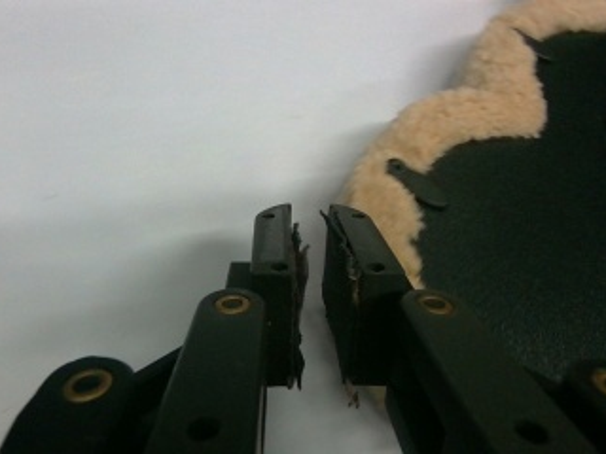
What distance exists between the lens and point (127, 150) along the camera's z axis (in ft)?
0.460

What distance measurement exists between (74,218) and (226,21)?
11.1 cm

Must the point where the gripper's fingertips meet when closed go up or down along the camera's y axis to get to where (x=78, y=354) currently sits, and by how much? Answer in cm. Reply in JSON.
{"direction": "down", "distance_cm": 3.3}

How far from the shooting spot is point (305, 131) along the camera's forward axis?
0.527 feet

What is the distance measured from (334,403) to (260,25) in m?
0.158

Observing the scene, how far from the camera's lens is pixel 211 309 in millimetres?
68

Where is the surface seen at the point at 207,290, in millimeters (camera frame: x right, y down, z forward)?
(-29, 19, 124)

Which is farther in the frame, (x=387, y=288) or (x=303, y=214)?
(x=303, y=214)

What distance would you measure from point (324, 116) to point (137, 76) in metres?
0.076

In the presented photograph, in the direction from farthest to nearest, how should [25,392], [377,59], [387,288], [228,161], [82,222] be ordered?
[377,59], [228,161], [82,222], [25,392], [387,288]

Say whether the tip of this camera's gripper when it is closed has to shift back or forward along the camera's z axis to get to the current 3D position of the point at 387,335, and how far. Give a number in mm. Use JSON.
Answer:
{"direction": "back", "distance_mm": 36}

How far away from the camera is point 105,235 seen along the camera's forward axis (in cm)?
12.5

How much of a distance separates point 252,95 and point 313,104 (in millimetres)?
25

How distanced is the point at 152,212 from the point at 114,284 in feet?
0.087

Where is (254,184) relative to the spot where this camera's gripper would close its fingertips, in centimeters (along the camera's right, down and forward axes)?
(-1.8, -1.7, 3.3)

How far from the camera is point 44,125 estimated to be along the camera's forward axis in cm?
13.8

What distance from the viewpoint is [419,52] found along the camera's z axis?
196 mm

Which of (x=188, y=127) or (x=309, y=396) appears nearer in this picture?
(x=309, y=396)

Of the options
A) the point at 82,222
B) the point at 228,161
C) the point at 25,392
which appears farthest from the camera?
the point at 228,161

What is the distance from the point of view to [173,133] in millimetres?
148

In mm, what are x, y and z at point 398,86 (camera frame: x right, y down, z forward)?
(41, -62, 183)

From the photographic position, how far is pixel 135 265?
122 millimetres

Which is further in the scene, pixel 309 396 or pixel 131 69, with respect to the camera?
pixel 131 69

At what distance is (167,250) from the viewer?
127mm

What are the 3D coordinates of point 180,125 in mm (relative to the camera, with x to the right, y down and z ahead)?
(-46, -38, 150)

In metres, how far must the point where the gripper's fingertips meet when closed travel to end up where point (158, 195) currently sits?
0.056
